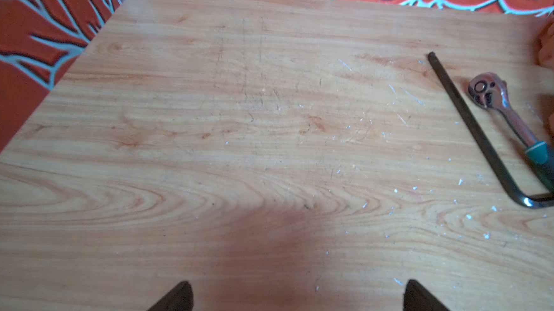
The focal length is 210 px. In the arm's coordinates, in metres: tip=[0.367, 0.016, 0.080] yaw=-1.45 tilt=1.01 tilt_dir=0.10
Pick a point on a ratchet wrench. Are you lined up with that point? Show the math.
Ratchet wrench: pixel (516, 126)
Spot straight below the gripper: (294, 297)
Gap right in the image ≈ 0.222 m
Gap up in the image ≈ 0.139 m
Image right, in the arm's axes = (cos(yaw), sin(yaw)) = (cos(-1.45), sin(-1.45)) = (0.121, -0.993)
Image up, in the arm's axes = (-sin(yaw), cos(yaw)) = (0.993, 0.121)
Move = gap right × image right + gap up × image up = 0.222 × (0.121, -0.993) + 0.139 × (0.993, 0.121) = (0.165, -0.204) m
Goal = tip + move = (0.367, 0.016) + (0.165, -0.204) = (0.532, -0.188) m
Distance to move = √(0.165² + (-0.204)²) = 0.262 m
Lined up (within 0.02 m)? 0.262 ≥ 0.02, so no
